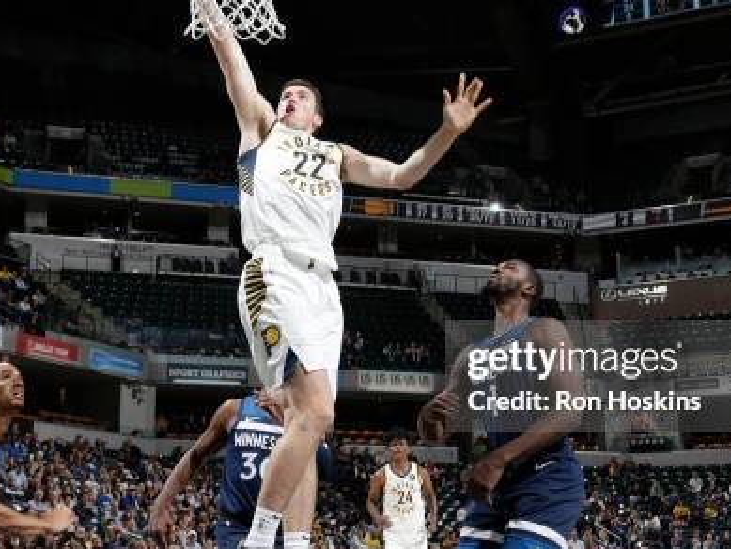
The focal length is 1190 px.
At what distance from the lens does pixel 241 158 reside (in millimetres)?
5549

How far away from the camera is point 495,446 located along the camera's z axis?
20.1 feet

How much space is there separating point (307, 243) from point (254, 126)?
71cm

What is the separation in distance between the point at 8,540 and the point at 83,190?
21.4m

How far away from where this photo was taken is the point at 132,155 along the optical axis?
39526 millimetres

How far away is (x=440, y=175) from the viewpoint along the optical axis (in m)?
43.1

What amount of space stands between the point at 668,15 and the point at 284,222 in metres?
36.0

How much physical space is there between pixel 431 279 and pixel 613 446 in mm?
8610

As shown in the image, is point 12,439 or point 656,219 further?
point 656,219

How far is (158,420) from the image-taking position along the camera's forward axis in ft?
121

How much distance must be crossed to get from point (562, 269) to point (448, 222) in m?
4.97

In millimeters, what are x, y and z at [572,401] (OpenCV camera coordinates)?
(1034, 634, 6002)

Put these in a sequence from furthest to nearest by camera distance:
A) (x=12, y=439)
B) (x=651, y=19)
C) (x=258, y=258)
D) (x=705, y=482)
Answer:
1. (x=651, y=19)
2. (x=705, y=482)
3. (x=12, y=439)
4. (x=258, y=258)

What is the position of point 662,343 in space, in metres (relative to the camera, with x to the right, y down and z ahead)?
(9.59, 2.21, 38.79)

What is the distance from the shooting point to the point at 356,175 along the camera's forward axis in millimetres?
5827

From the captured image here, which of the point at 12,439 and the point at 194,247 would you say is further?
the point at 194,247

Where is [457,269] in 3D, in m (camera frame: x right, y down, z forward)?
(3.25, -0.17, 42.20)

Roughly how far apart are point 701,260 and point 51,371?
23101 mm

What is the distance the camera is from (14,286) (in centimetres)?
3333

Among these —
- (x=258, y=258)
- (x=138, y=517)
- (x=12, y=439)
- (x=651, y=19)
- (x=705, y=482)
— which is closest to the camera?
(x=258, y=258)

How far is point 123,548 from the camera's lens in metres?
19.8

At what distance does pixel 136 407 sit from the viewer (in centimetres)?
3597

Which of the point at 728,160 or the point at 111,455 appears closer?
the point at 111,455
